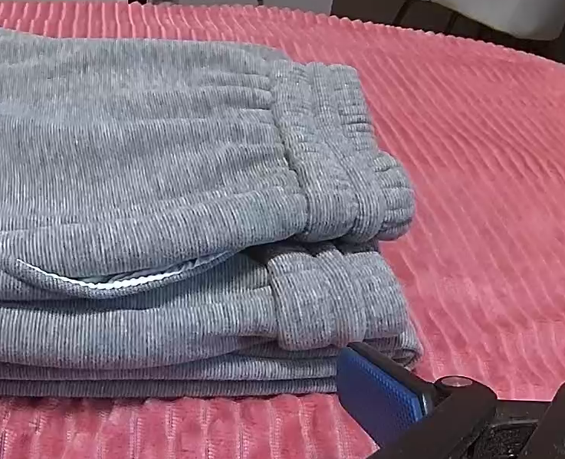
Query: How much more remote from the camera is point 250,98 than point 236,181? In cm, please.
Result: 4 cm.
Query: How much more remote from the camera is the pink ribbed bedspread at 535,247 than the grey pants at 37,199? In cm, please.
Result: 11 cm.
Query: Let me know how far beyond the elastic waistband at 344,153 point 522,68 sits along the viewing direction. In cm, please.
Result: 32 cm.
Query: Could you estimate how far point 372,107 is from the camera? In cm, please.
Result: 42 cm.
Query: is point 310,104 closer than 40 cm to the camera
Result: Yes.
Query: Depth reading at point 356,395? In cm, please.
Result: 13 cm.
